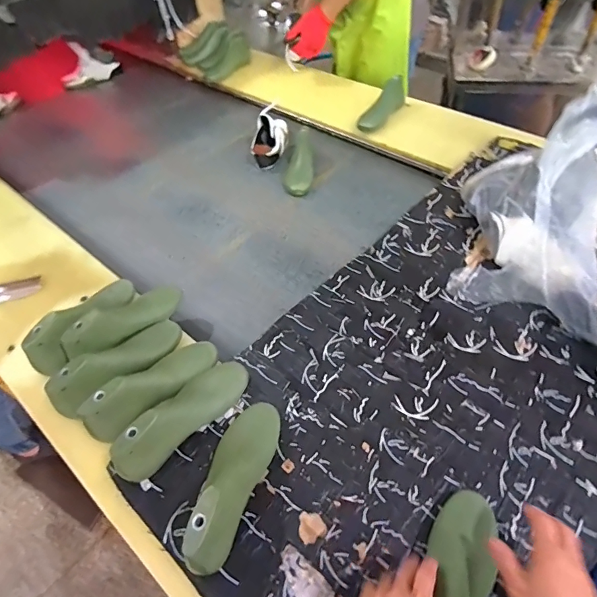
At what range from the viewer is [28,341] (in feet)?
2.22

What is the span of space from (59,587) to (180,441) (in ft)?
3.06

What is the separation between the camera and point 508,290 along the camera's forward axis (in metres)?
0.78

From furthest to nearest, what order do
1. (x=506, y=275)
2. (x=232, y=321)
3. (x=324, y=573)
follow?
(x=232, y=321) > (x=506, y=275) > (x=324, y=573)

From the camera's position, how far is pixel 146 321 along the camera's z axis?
753mm

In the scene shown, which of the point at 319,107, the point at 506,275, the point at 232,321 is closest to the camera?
the point at 506,275

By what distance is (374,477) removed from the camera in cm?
58.6

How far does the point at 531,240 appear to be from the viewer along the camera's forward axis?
74.8 cm

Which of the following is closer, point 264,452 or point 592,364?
point 264,452

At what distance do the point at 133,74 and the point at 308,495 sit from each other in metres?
1.67

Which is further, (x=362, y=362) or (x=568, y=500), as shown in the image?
(x=362, y=362)

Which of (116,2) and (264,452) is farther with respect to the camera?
(116,2)

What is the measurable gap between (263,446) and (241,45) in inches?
56.13

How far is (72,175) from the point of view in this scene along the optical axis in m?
1.20

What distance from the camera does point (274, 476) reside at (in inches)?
23.23

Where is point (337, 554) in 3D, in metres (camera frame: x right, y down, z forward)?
(0.050, 0.323, 0.528)

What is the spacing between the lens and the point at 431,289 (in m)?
0.80

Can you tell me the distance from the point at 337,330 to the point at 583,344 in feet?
1.37

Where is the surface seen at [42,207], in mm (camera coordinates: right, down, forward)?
(-675, -240, 1104)

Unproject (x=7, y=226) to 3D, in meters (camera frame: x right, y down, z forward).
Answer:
(-0.704, -0.175, 1.013)

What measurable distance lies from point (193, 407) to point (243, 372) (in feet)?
0.35

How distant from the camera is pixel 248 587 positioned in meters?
0.51

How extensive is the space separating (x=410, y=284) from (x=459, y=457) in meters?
0.33
